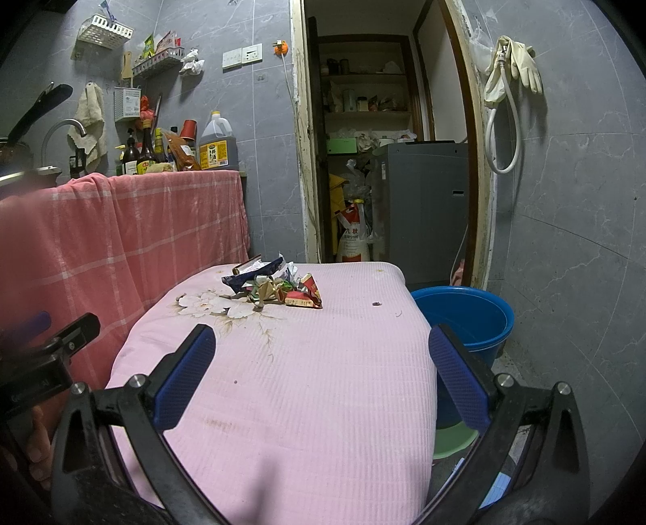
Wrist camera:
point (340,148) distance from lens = 1.8 m
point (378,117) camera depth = 1.9 m
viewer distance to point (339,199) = 1.8 m
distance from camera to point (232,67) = 0.7 m
